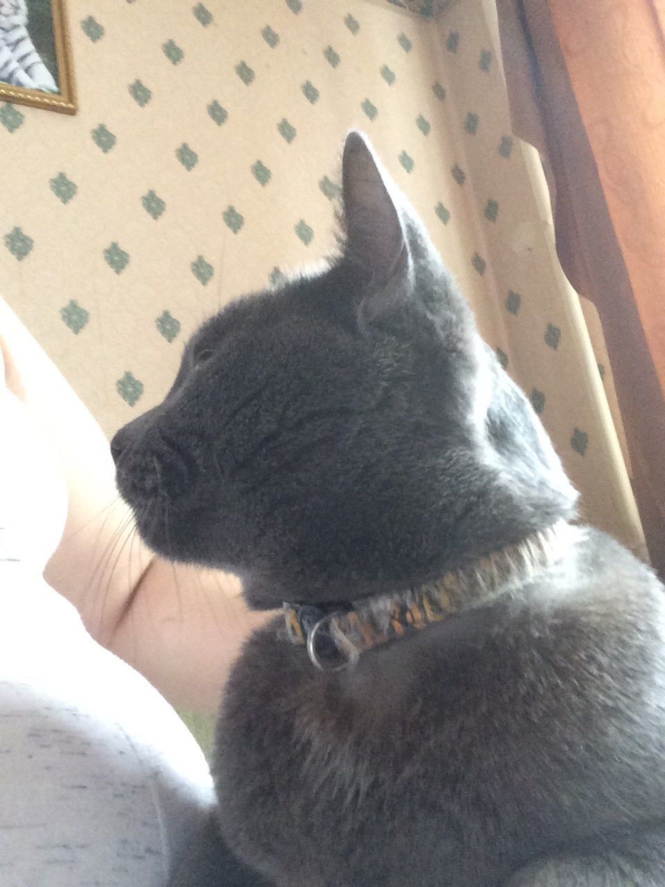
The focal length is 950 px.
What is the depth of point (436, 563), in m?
0.258
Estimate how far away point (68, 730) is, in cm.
26.4
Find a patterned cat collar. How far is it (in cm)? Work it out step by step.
Location: (417, 603)
Edge pixels: (294, 643), (569, 545)
Size in the image = √((569 − 294)² + (643 − 545)²) = 292 px
Real size ≈ 8.0 cm
Depth = focal length × real size / size in the image = 950 × 8.0 / 292 = 26.0 cm
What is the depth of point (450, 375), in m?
0.268
